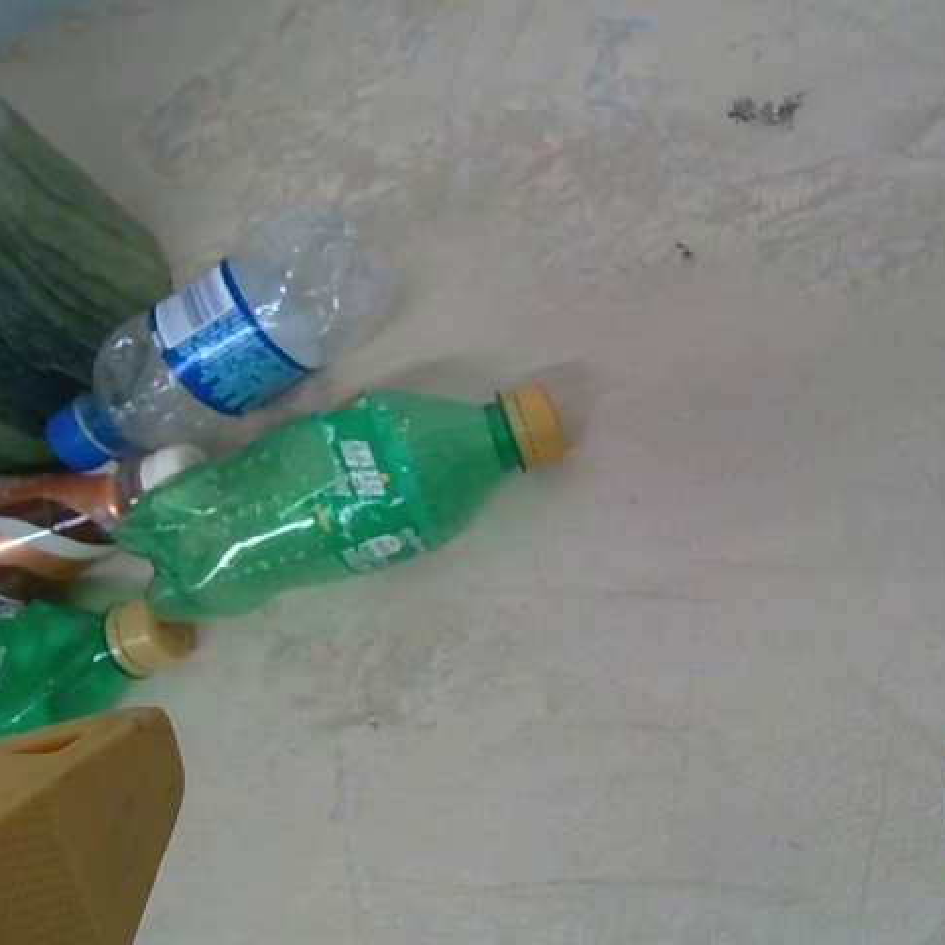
How much further along its pointing direction must the tool tip go to reach the level of the brown bottle at 14,536?
around 7.6 inches

How far must the arm move sideways so the gripper is aligned with the green bottle at 359,487?
2.7 inches left

Give me the depth of the green bottle at 359,487.
around 10.3 inches

For alignment with the brown bottle at 14,536, what lateral step should the arm take?
8.8 inches left

